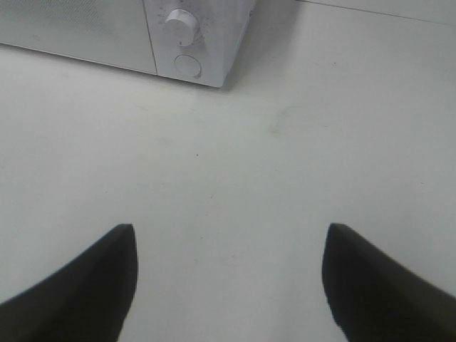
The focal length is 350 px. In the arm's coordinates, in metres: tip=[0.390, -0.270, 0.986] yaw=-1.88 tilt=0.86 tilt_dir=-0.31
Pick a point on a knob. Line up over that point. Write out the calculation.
Knob: at (182, 21)
Where the gripper would land: (219, 314)
Gap right in the image: about -0.044 m
Gap up in the image: about 0.281 m
Image right, in the arm's axes = (cos(yaw), sin(yaw)) = (cos(-1.88), sin(-1.88)) = (-0.304, -0.953)
Image up, in the arm's axes = (-sin(yaw), cos(yaw)) = (0.953, -0.304)
Move = gap right * image right + gap up * image up = -0.044 * (-0.304, -0.953) + 0.281 * (0.953, -0.304) = (0.281, -0.043) m
Target = tip + move = (0.390, -0.270) + (0.281, -0.043) = (0.671, -0.313) m
Distance to move = sqrt(0.281^2 + (-0.043)^2) = 0.284 m
Lined up to begin with (within 0.02 m)? 0.284 >= 0.02, so no
